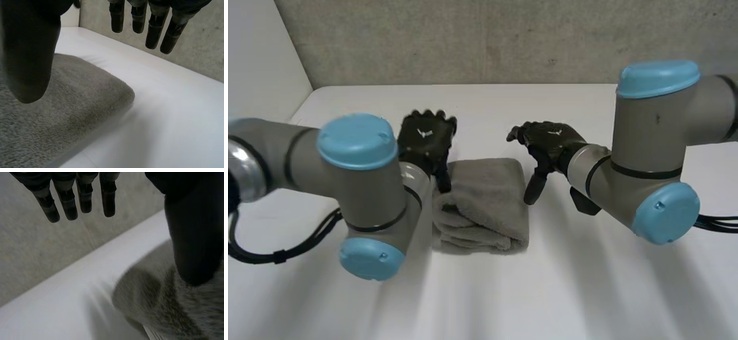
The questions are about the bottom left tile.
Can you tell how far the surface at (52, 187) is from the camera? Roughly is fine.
524 mm

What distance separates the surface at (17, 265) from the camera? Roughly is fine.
529 mm

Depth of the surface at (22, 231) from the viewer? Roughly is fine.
515 mm

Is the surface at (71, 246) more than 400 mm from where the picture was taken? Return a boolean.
true

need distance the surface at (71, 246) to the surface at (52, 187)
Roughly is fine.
243 mm

